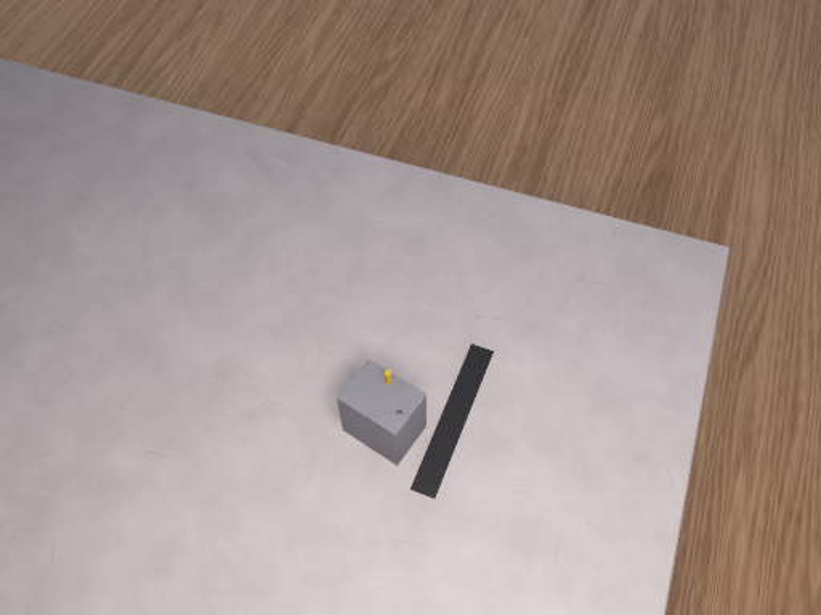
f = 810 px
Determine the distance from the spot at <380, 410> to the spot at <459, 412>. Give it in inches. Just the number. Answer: 4
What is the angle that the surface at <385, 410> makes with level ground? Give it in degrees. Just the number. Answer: 0
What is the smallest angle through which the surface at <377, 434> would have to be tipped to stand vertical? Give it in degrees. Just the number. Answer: 1
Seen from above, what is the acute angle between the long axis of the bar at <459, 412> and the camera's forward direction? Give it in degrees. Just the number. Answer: 23
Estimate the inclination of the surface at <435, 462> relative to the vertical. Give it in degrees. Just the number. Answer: 90
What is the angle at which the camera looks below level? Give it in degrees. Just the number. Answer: 57
